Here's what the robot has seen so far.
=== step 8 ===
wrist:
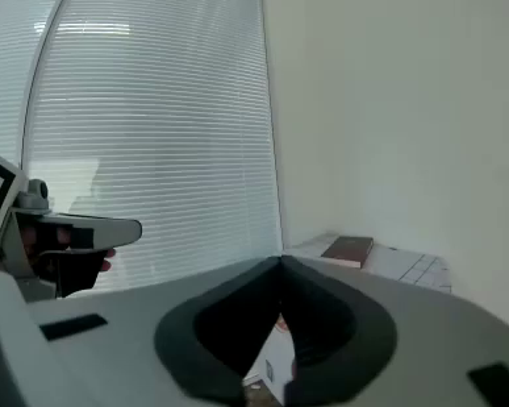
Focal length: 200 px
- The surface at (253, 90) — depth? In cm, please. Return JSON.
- {"value_cm": 86.6}
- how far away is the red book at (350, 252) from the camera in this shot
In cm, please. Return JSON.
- {"value_cm": 73.1}
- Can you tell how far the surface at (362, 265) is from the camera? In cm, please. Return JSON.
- {"value_cm": 65.4}
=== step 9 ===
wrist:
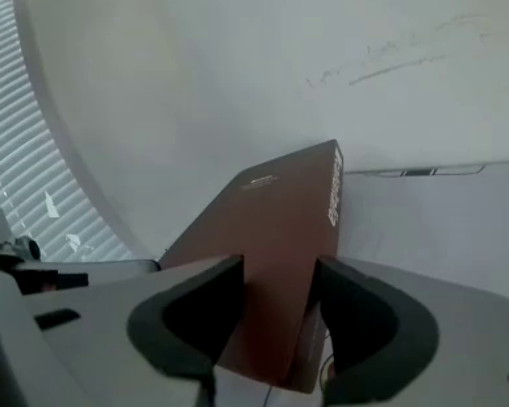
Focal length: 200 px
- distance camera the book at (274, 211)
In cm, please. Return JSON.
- {"value_cm": 13.6}
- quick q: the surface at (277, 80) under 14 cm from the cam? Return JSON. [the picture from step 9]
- {"value": false}
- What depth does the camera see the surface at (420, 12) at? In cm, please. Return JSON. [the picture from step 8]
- {"value_cm": 35.2}
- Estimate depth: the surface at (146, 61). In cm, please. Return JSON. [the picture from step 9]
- {"value_cm": 33.5}
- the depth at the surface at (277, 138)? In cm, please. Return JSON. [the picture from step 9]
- {"value_cm": 32.2}
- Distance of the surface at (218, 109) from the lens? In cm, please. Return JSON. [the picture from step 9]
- {"value_cm": 37.5}
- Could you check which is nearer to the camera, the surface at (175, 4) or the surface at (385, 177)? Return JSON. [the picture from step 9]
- {"value": "surface at (385, 177)"}
